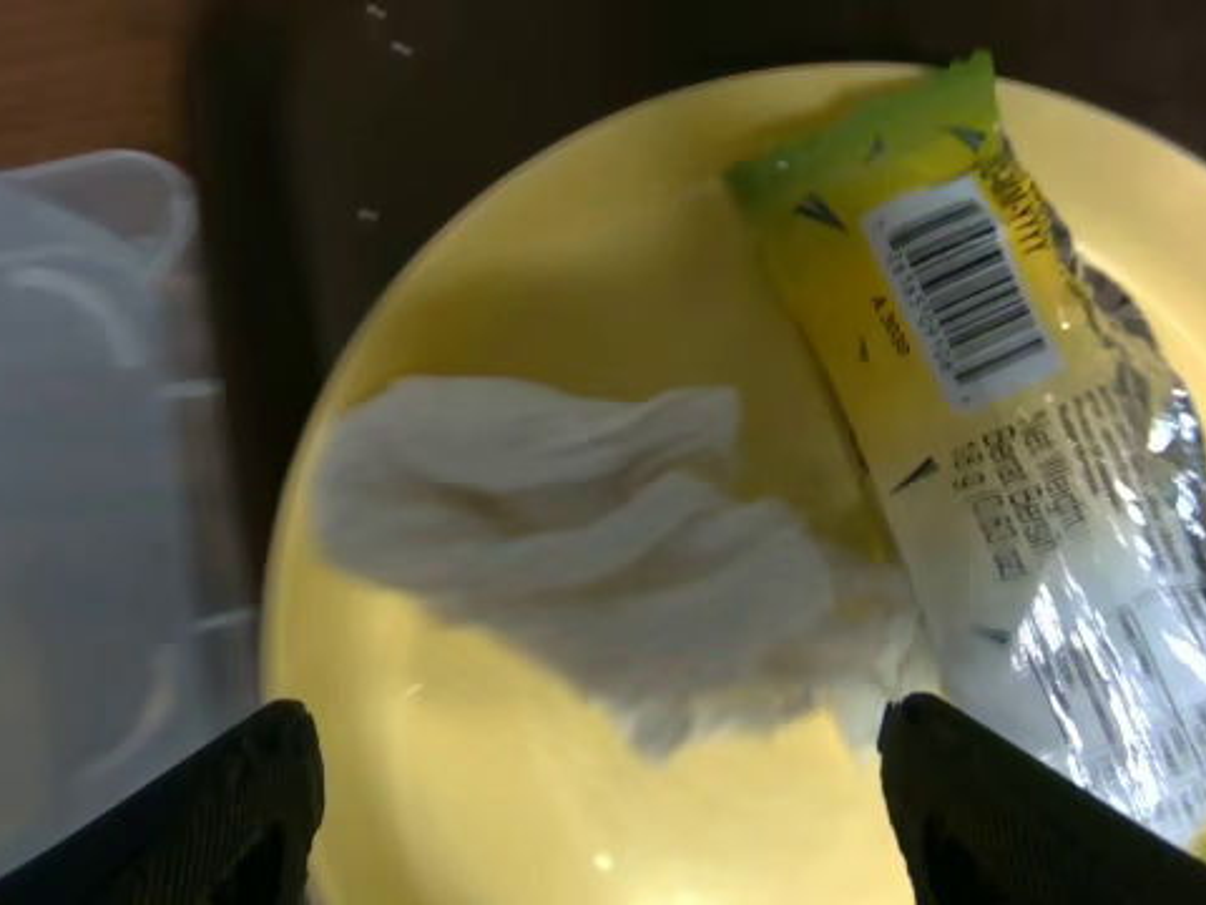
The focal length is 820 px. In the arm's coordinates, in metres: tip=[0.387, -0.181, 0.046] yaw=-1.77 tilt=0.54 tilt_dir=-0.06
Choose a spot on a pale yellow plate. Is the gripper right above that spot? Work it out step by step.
Pale yellow plate: pixel (584, 287)
Spot straight below the gripper: (604, 688)
Offset right in the image ≈ -0.004 m
Offset up in the image ≈ 0.065 m
Image right, in the arm's axes = (cos(yaw), sin(yaw)) = (cos(-1.77), sin(-1.77)) = (-0.198, -0.980)
Image up, in the arm's axes = (-sin(yaw), cos(yaw)) = (0.980, -0.198)
Move = offset right × image right + offset up × image up = -0.004 × (-0.198, -0.980) + 0.065 × (0.980, -0.198) = (0.064, -0.009) m
New position = tip + move = (0.387, -0.181) + (0.064, -0.009) = (0.451, -0.190) m
Length of the move = √(0.064² + (-0.009)²) = 0.065 m
Lined up (within 0.02 m)? 0.065 ≥ 0.02, so no
